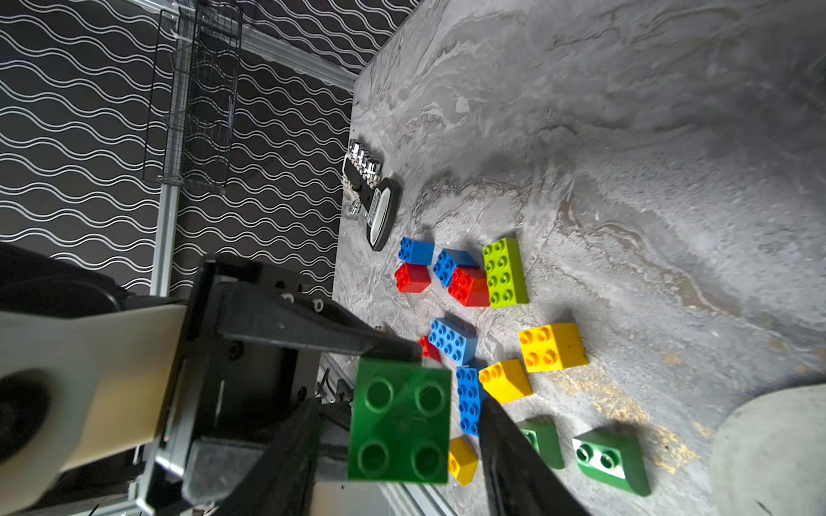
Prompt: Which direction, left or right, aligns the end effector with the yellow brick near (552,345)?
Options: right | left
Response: right

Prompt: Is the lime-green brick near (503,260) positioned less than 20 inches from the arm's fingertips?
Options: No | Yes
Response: Yes

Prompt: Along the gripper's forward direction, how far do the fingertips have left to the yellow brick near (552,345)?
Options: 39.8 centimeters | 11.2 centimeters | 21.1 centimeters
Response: 11.2 centimeters

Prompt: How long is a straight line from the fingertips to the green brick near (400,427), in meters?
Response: 0.004 meters

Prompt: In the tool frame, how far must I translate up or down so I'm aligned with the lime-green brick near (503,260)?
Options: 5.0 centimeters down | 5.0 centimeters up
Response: 5.0 centimeters down

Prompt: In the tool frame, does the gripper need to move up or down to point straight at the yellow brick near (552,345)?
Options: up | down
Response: down

